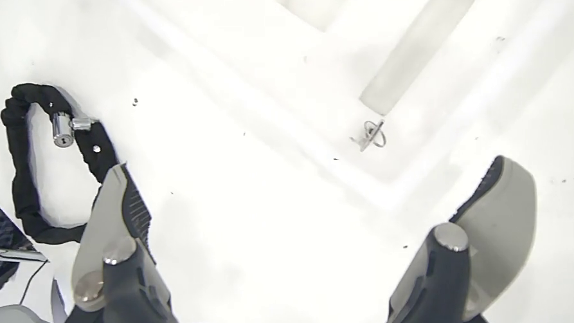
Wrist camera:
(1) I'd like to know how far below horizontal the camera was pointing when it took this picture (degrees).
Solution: 66°
